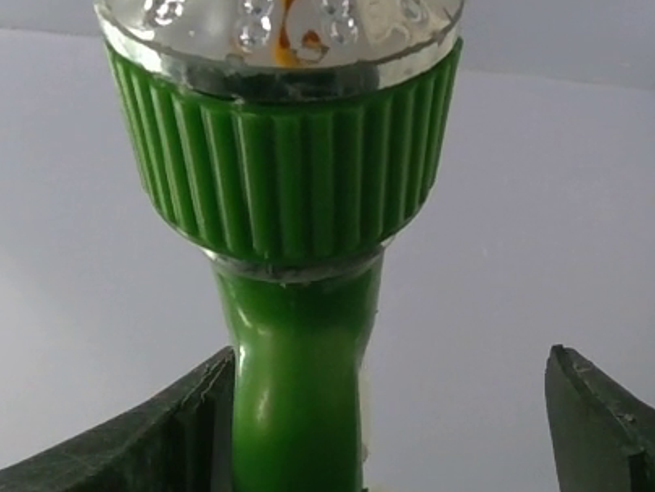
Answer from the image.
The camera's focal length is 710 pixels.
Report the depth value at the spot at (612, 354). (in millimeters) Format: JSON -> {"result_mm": 726}
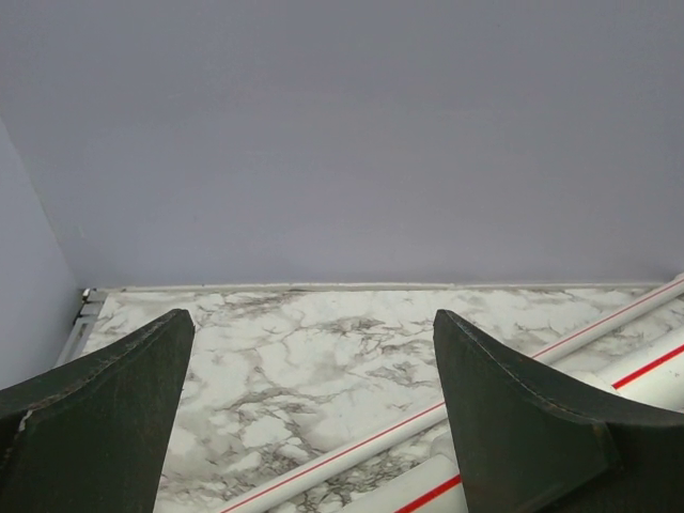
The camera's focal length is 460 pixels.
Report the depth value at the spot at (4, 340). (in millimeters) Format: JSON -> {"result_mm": 563}
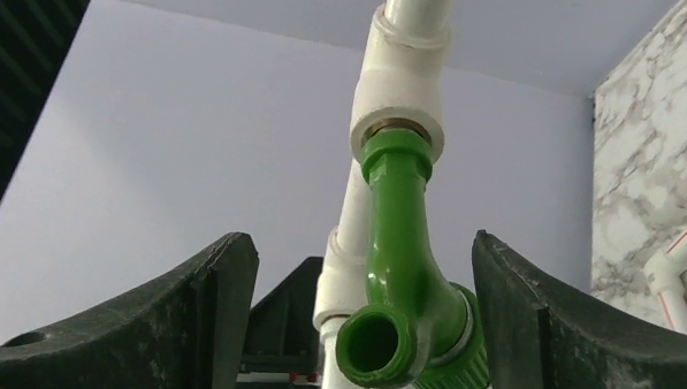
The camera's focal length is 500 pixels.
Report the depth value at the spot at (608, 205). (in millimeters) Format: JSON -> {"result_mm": 729}
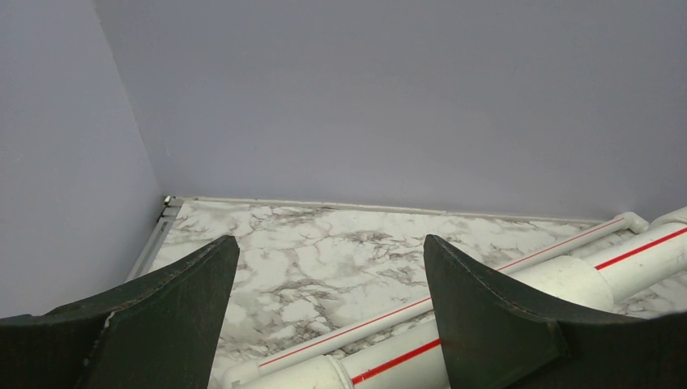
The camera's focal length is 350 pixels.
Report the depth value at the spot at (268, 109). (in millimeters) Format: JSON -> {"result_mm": 625}
